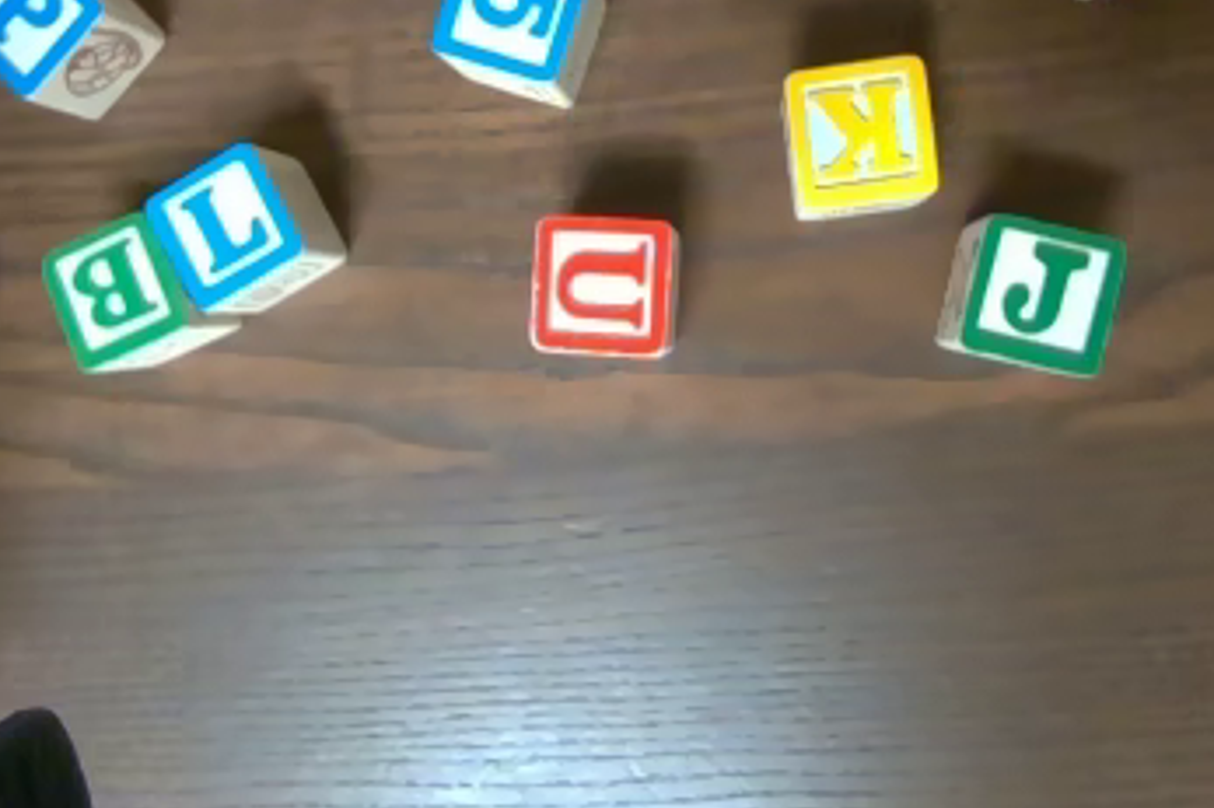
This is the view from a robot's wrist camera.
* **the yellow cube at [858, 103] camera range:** 244 millimeters
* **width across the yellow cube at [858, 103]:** 31 millimeters
